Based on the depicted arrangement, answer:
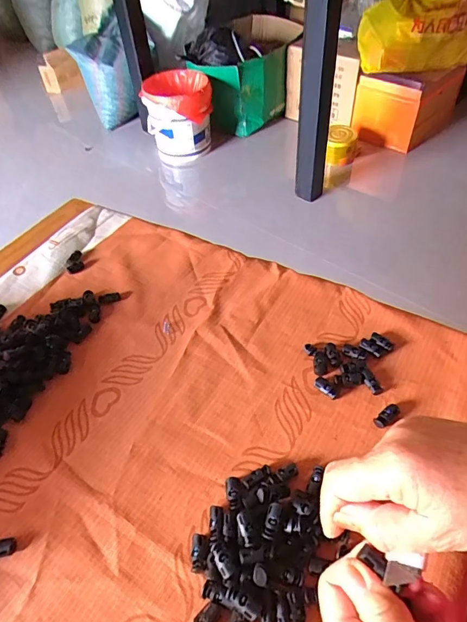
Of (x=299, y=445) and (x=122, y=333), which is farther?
(x=122, y=333)

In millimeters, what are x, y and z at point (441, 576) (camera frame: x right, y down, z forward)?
(129, 165, 263)

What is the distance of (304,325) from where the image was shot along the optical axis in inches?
20.01

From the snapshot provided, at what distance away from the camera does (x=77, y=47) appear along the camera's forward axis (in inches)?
68.59

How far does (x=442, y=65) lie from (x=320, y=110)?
2.506 ft

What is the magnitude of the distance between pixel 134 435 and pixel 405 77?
5.405ft

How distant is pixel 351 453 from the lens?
1.317 feet

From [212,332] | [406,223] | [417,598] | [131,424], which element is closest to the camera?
[417,598]

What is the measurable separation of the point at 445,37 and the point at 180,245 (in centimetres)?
153.0

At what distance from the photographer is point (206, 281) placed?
567 mm

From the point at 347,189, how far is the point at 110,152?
1024 mm

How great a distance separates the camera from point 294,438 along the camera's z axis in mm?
416

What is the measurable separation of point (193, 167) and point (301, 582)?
1600 mm

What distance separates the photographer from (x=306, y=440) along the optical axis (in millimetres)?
411

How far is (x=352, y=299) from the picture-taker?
0.531 m

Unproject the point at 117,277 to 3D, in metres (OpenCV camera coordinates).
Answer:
(-0.160, -0.047, 0.586)

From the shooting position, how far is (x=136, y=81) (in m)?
1.768

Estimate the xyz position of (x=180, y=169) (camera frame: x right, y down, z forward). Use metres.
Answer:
(-0.215, -0.574, 1.722)

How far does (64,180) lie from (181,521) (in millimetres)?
1907

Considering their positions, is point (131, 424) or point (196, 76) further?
point (196, 76)

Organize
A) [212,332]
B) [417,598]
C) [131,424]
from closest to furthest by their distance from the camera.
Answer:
[417,598] → [131,424] → [212,332]

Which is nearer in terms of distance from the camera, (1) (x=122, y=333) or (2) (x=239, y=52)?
(1) (x=122, y=333)

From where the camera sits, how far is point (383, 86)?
5.118 feet
